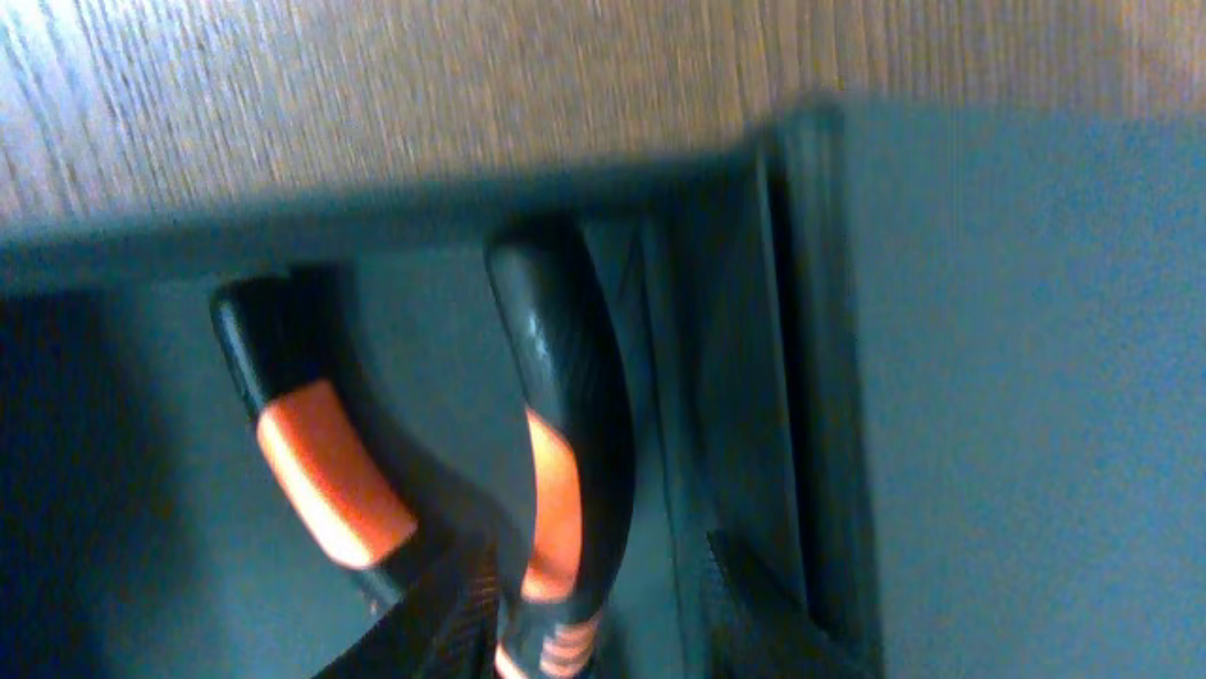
How long is the orange strip at (x=358, y=519) please? Answer in a sentence.

It's about 42 millimetres long.

